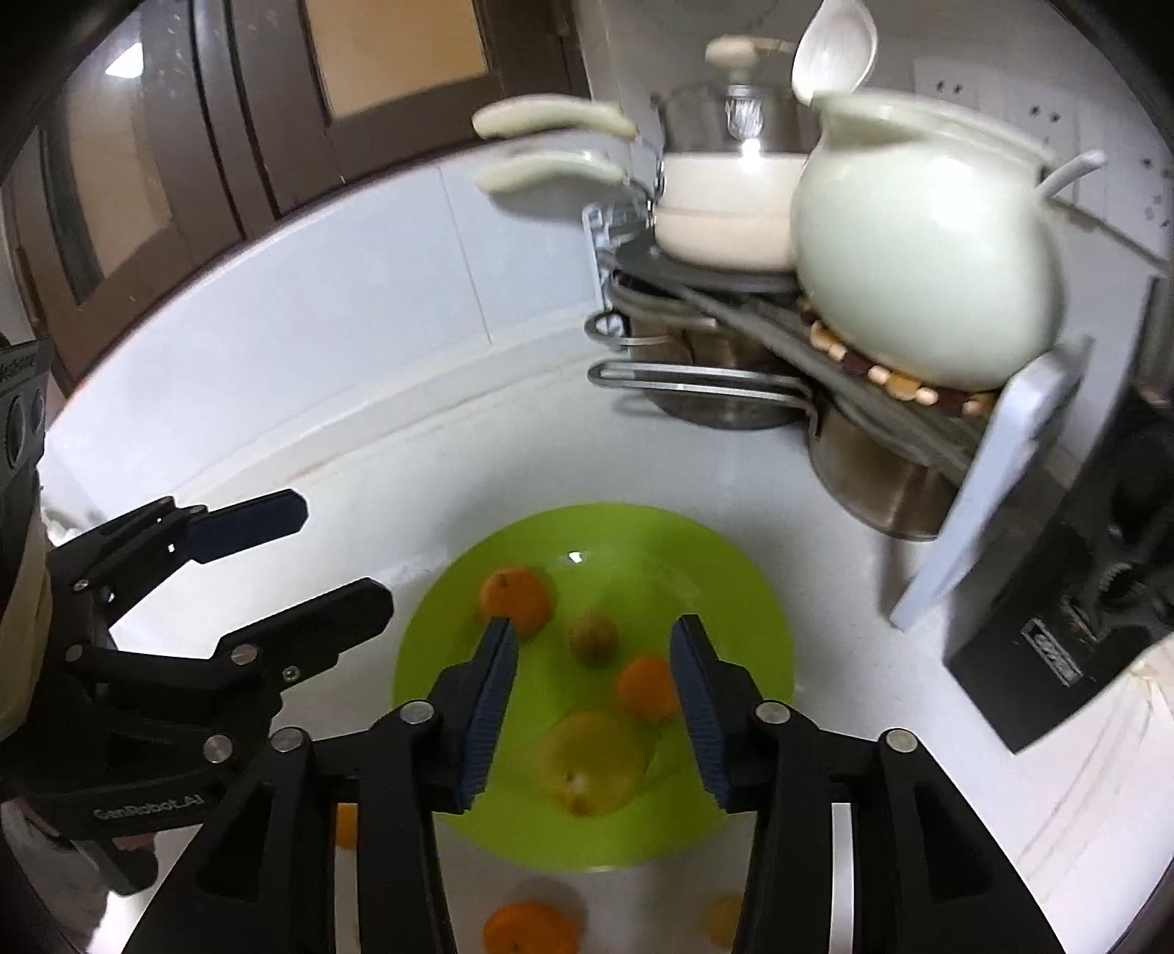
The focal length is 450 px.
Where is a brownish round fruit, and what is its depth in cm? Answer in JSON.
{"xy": [593, 641], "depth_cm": 23.2}
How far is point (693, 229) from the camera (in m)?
0.27
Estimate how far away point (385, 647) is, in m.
0.27
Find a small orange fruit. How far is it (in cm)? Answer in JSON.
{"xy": [515, 594], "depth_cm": 23.9}
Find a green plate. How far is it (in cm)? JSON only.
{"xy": [637, 564], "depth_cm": 27.7}
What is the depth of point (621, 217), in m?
0.37
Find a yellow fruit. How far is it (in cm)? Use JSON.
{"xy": [593, 759], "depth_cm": 15.9}
